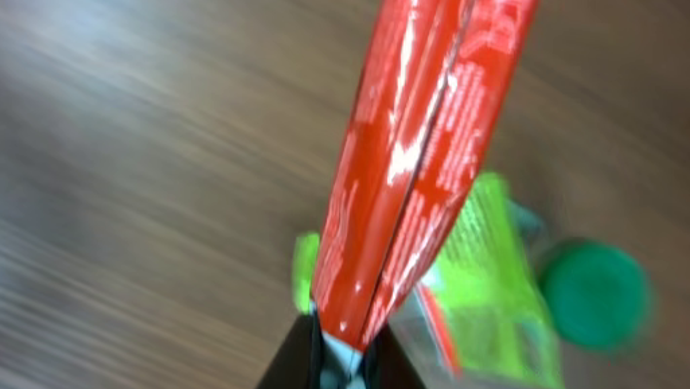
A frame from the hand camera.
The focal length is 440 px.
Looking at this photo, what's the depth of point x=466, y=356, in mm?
~290 mm.
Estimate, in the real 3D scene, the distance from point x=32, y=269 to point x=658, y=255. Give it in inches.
~19.2 in.
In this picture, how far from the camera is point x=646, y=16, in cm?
~35.4 cm.
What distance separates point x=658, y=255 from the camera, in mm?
~362 mm.
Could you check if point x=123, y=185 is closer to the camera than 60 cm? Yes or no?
Yes.
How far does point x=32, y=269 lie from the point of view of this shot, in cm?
~31.3 cm.
